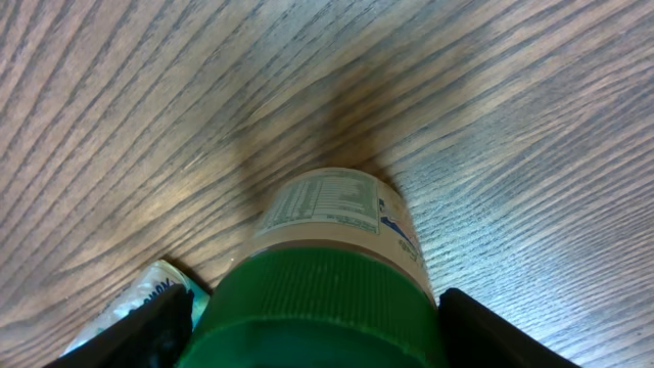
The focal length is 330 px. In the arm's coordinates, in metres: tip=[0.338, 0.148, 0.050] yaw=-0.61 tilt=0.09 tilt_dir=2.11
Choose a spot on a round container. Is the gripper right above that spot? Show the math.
Round container: pixel (321, 303)
Spot straight below the gripper: (335, 212)
Gap right in the image: about 0.003 m
Gap up in the image: about 0.023 m (as if seen from straight overhead; perspective puts the point's pixel below the landing spot)
Image right, in the arm's axes = (cos(yaw), sin(yaw)) = (cos(-0.61), sin(-0.61)) = (0.820, -0.573)
Image up, in the arm's axes = (-sin(yaw), cos(yaw)) = (0.573, 0.820)
Move = gap right * image right + gap up * image up = 0.003 * (0.820, -0.573) + 0.023 * (0.573, 0.820) = (0.016, 0.017) m
Target = tip + move = (0.338, 0.148) + (0.016, 0.017) = (0.354, 0.165) m
Distance to move = sqrt(0.016^2 + 0.017^2) = 0.023 m
Lined up (within 0.02 m)? 0.023 >= 0.02, so no
